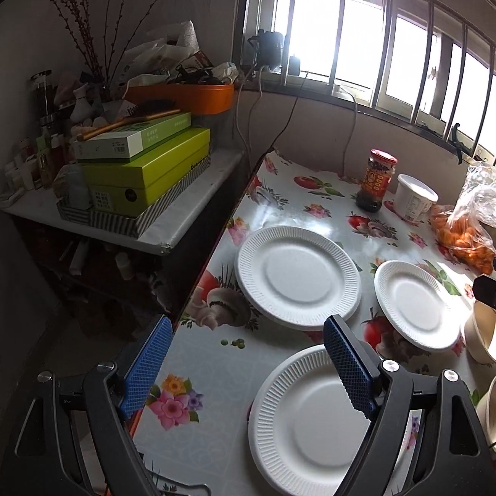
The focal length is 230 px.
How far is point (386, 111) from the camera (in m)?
0.518
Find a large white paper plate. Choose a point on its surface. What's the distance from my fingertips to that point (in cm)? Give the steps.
Where the fingertips would meet: at (244, 316), depth ≈ 13.1 cm
Large white paper plate: at (294, 274), depth ≈ 31.4 cm
Forward = object depth − fingertip depth = 31.4 − 13.1 = 18.3 cm
Right of the fingertips ≈ 6.7 cm
Down from the fingertips ≈ -0.9 cm
Total distance = √(forward² + right² + down²) = √(18.3² + 6.7² + (-0.9)²) = 19.5 cm
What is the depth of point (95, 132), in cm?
31.3
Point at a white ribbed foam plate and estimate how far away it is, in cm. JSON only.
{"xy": [307, 431], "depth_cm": 17.0}
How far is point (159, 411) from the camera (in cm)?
17.4
